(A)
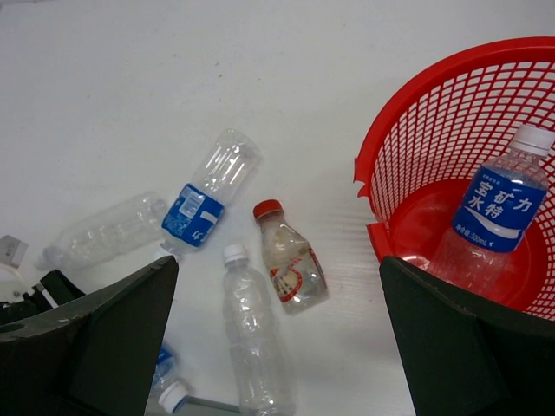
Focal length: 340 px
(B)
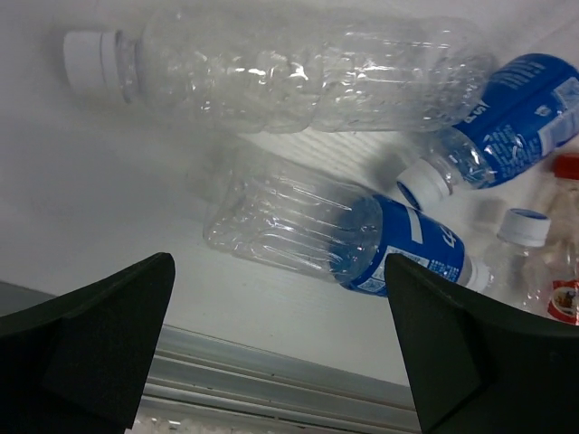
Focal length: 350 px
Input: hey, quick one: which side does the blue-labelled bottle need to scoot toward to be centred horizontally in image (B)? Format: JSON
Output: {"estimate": "left"}
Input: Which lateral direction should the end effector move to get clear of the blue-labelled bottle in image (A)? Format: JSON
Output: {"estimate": "right"}
